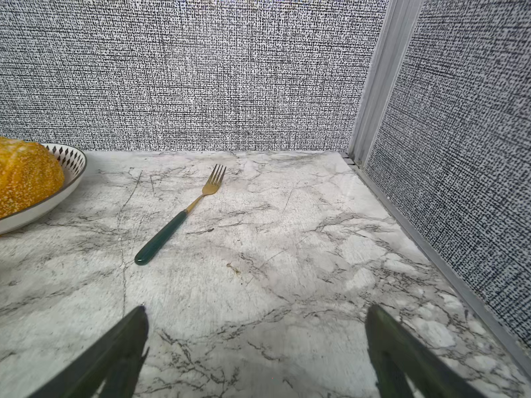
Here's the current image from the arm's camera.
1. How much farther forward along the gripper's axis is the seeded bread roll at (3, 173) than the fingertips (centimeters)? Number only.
16.6
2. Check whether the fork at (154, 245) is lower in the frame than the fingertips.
no
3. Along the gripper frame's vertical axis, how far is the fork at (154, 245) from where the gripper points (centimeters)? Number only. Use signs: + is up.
-7.6
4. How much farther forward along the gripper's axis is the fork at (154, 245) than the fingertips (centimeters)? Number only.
14.1
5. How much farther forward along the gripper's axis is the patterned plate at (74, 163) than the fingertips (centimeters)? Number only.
26.7
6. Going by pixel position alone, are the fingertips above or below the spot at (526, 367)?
above
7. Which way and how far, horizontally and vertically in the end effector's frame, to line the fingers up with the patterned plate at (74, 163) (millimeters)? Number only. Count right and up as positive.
-291, -30
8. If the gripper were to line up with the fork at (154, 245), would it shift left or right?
left
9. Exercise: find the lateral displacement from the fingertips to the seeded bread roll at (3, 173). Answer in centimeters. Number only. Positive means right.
-28.5
